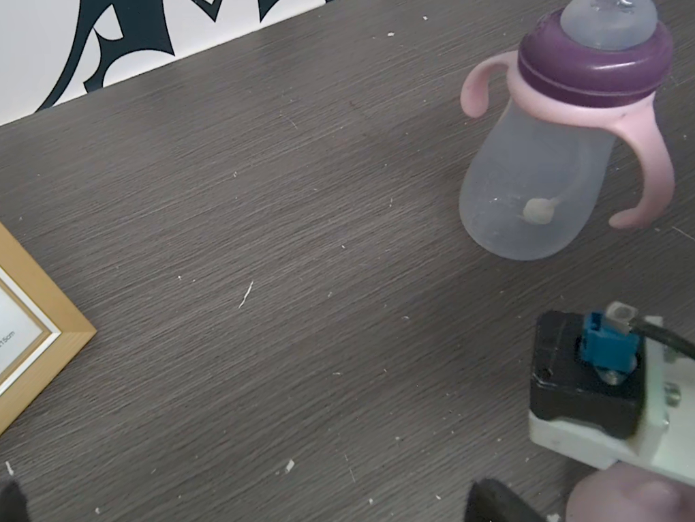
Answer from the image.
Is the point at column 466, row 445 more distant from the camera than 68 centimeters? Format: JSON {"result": false}
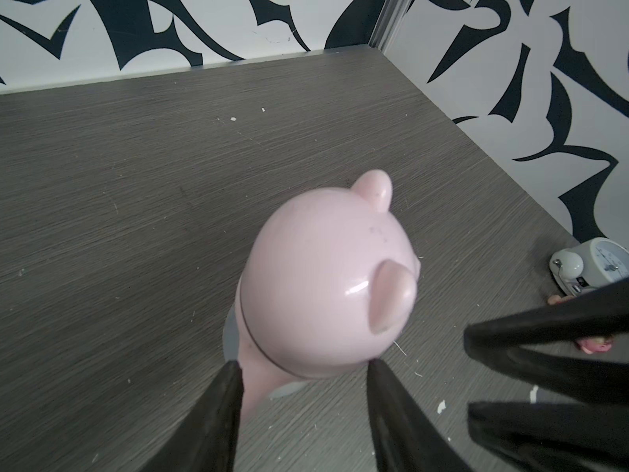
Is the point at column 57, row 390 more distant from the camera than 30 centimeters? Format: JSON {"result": false}
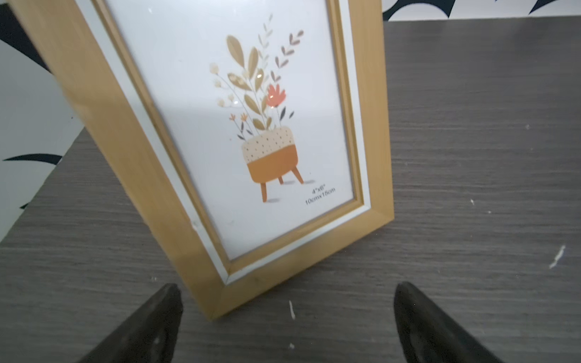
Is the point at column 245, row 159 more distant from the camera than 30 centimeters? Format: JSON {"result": false}
